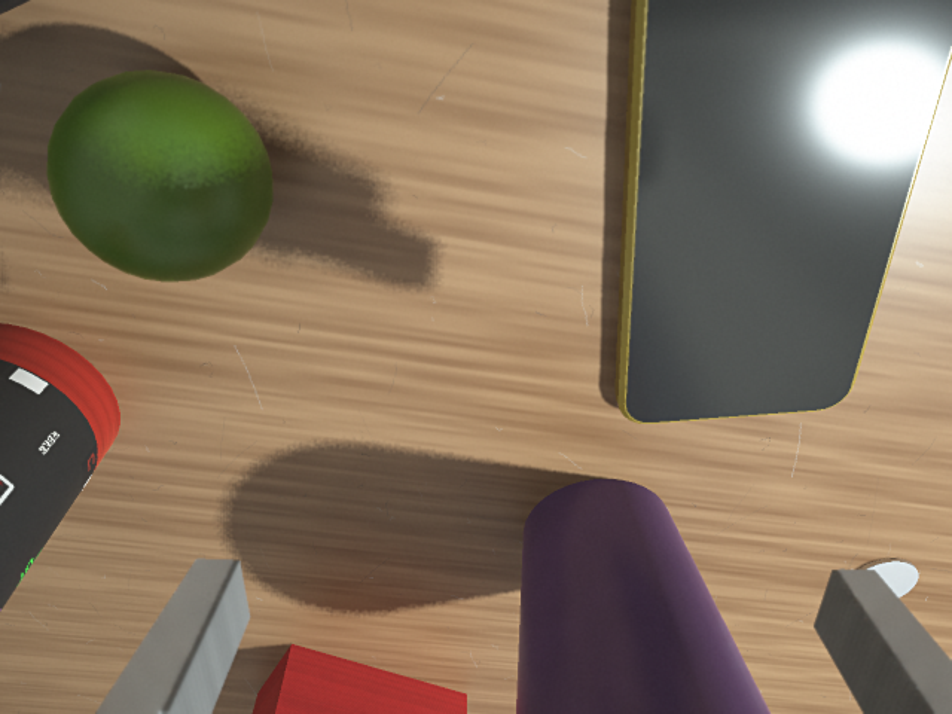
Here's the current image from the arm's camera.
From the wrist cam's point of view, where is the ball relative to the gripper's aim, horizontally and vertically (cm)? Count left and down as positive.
(+6.7, -5.8)
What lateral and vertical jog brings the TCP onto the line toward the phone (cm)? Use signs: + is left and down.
(-5.9, -4.7)
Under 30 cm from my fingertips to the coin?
Yes
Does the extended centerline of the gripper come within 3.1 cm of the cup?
No
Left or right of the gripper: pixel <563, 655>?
right
